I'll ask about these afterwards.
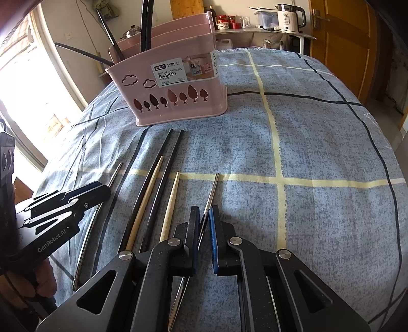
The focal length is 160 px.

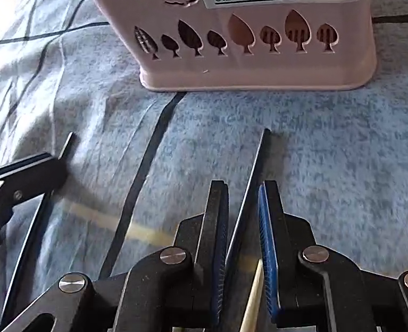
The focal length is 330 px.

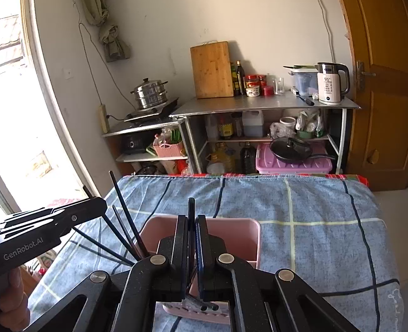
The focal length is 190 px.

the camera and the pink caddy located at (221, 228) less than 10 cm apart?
No.
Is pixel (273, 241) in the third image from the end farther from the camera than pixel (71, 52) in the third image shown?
No.
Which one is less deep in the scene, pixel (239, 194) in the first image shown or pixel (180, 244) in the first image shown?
Pixel (180, 244) in the first image shown.
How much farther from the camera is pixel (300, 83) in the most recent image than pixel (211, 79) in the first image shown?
91.5 cm.
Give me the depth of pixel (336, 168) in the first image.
~11.7 cm.
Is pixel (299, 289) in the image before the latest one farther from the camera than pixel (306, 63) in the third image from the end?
No.
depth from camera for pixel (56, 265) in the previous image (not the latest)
~16.4 cm.
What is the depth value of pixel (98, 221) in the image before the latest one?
~16.8 cm.
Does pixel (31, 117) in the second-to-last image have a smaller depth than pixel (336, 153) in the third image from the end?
No.
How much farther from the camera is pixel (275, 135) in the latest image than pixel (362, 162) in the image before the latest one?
122.2 cm.
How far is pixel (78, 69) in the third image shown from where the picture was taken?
~110.4 cm.
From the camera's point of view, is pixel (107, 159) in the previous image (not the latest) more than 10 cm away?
Yes.
